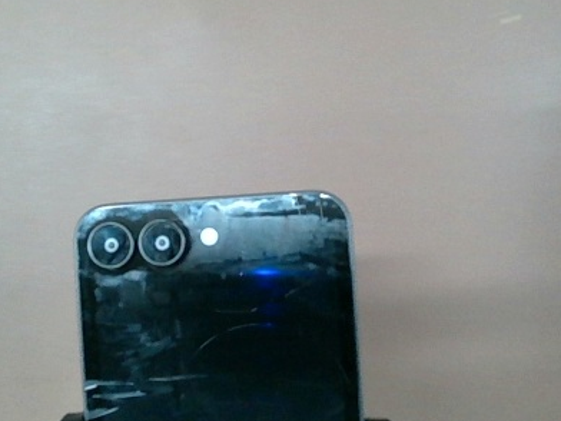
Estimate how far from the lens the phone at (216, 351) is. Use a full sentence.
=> The estimated depth of the phone at (216, 351) from the camera is 15.3 centimetres.
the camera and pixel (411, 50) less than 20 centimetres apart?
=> No.
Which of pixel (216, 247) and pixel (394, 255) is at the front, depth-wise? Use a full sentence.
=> Between pixel (216, 247) and pixel (394, 255), the lens is nearest to pixel (216, 247).
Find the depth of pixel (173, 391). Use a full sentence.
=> Along the camera's viewing axis, pixel (173, 391) is 15.1 centimetres out.
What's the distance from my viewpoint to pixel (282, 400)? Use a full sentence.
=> The camera is separated from pixel (282, 400) by 15.1 centimetres.
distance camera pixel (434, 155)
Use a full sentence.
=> The distance between the lens and pixel (434, 155) is 34.6 centimetres.
